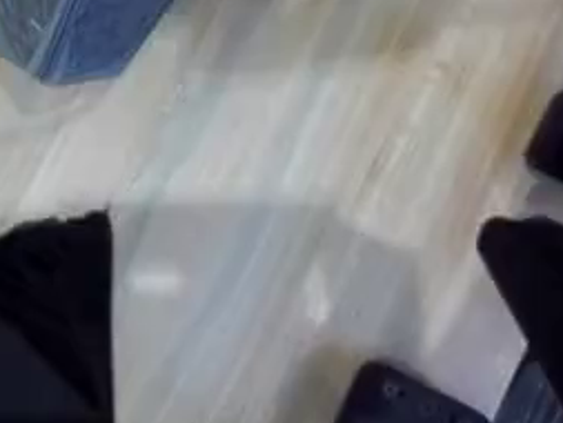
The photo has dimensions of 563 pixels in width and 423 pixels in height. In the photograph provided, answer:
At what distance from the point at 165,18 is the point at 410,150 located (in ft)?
0.484

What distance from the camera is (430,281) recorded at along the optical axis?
0.447 meters

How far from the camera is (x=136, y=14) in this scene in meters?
0.393

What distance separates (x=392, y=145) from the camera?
449 mm

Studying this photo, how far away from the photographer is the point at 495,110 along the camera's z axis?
461 mm

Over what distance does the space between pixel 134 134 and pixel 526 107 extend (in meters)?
0.209

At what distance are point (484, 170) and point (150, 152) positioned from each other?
0.577 ft

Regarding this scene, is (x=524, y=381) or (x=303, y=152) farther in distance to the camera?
(x=524, y=381)

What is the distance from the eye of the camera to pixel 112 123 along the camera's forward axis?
0.421 metres

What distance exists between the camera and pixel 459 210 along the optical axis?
1.486ft

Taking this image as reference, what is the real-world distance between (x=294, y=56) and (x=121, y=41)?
9.8 centimetres

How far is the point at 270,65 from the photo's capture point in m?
0.440

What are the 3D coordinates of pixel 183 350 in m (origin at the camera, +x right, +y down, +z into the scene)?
(-0.051, 0.072, 0.420)

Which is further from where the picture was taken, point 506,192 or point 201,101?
point 506,192

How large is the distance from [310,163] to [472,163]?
85mm

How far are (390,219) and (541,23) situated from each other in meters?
0.136

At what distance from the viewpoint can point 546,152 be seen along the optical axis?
0.455 metres

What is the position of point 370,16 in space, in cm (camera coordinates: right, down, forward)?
(4.6, -10.5, 45.2)

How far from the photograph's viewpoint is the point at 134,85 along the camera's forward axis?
42.5 centimetres

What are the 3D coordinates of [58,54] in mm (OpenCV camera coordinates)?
(-104, -74, 369)

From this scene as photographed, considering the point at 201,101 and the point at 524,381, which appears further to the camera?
the point at 524,381
